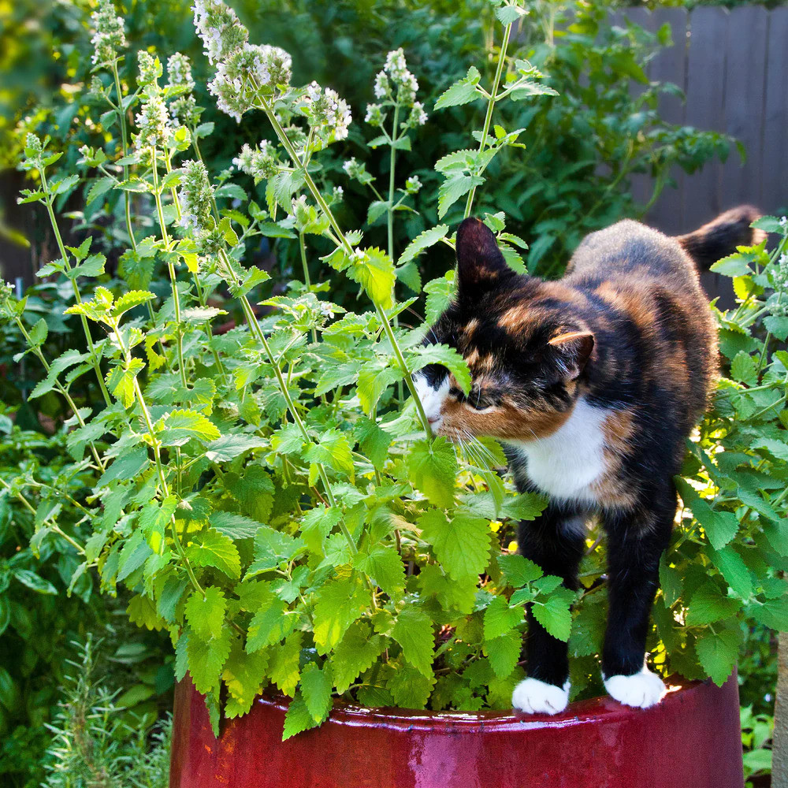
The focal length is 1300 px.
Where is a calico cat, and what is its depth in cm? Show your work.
Pixel: (588, 411)
Edges: (564, 707), (592, 234)
Size in pixels = sqrt((592 - 564)^2 + (707 - 234)^2) = 474 px
True size ≈ 29.0 cm
Depth = focal length * true size / size in pixels = 1300 * 29.0 / 474 = 79.5 cm
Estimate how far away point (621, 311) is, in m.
0.822
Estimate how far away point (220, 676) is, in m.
0.740
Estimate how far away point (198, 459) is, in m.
0.761
